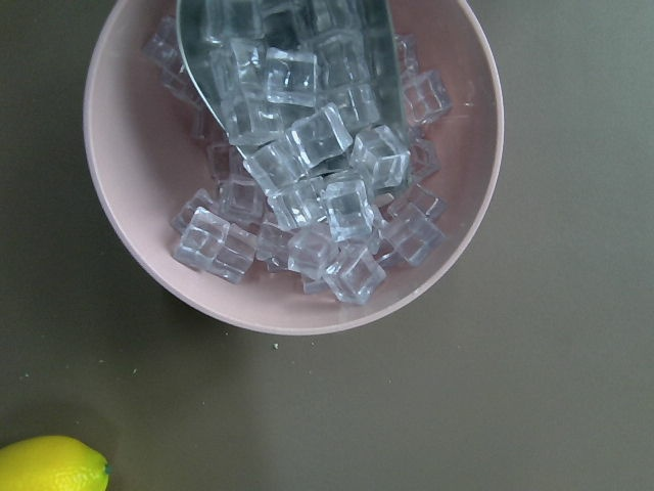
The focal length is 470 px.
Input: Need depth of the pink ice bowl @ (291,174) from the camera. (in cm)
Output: 24.0 cm
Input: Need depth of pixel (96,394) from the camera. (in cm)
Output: 32.8 cm
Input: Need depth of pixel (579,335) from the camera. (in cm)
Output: 34.0 cm
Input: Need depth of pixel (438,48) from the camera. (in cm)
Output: 25.9 cm
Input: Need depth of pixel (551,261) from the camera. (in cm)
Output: 33.5 cm
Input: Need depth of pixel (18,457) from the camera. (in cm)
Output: 28.6 cm
